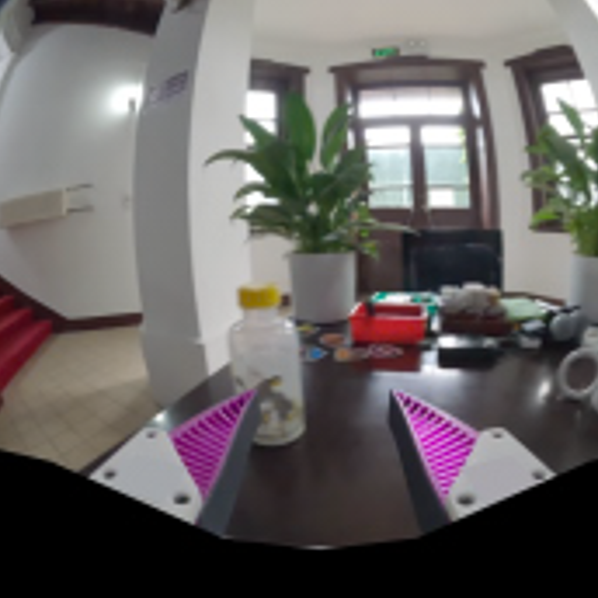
<question>What's farther from the viewpoint: the red tray at 384,328 or the spot at 276,338?</question>
<answer>red tray at 384,328</answer>
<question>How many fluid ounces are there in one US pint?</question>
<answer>There are 16 US fluid ounces in one US pint.</answer>
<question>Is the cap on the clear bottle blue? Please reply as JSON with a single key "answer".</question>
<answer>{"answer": "no"}</answer>
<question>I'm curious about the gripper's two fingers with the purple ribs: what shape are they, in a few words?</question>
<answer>Tapered, roughly triangular wedges</answer>
<question>Need the closer of the spot at 439,345 and the spot at 112,57 to the camera.</question>
<answer>spot at 439,345</answer>
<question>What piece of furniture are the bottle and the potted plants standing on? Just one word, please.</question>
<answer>Table</answer>
